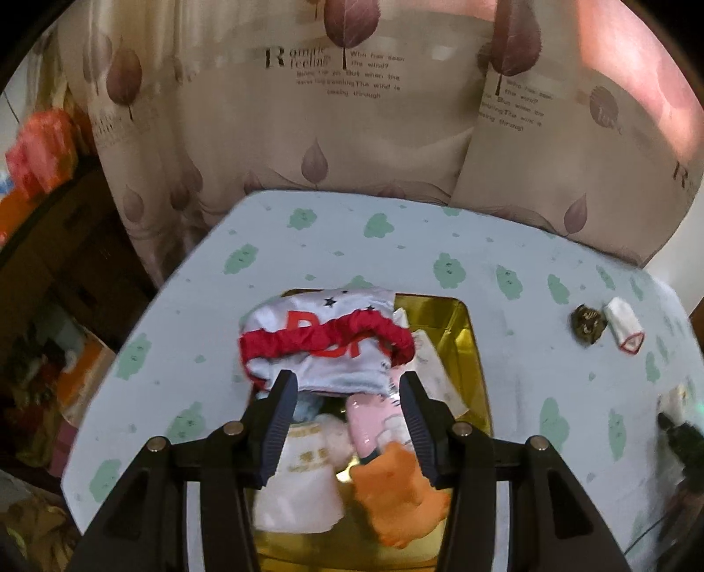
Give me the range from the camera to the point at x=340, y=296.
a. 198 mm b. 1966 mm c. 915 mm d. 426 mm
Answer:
a
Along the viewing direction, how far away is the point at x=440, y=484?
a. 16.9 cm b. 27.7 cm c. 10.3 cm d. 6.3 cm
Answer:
d
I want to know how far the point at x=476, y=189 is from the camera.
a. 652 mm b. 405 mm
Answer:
b
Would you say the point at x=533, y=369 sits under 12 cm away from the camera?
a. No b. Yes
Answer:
a
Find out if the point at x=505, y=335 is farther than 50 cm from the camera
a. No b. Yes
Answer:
a
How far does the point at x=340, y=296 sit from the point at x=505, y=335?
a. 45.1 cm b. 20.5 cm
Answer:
b
